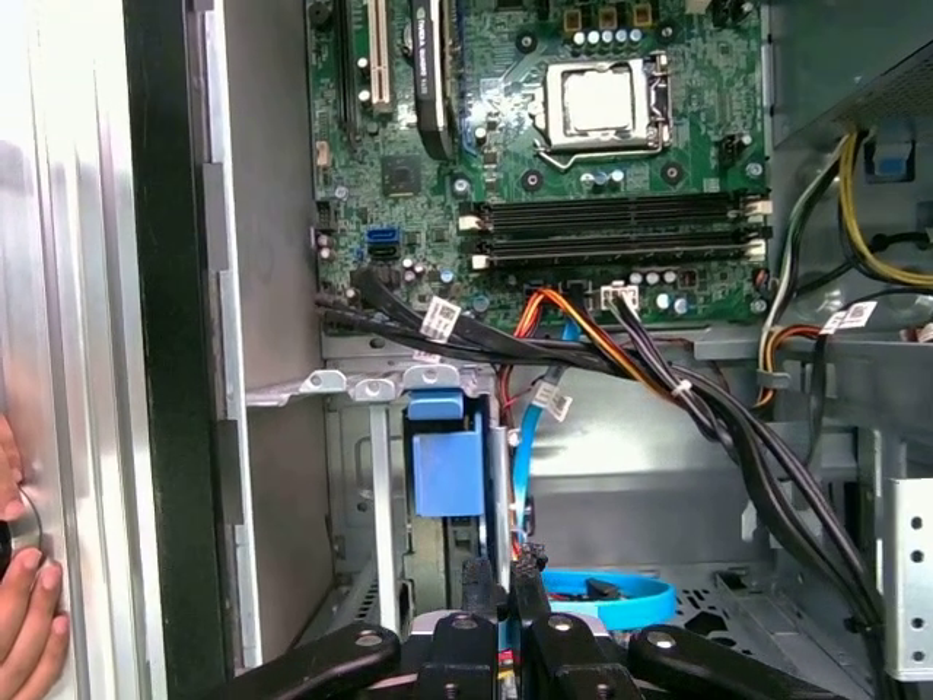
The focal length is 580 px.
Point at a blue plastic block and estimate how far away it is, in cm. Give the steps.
Location: (432, 404)
Endpoints: (408, 405), (462, 405)
Apparent span = 462 - 408 = 54 px
Real span ≈ 1.6 cm
Distance = focal length · real span / apparent span = 580 · 1.6 / 54 = 17.2 cm
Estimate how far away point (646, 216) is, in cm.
30.3
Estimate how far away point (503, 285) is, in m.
0.312
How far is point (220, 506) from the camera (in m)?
0.170
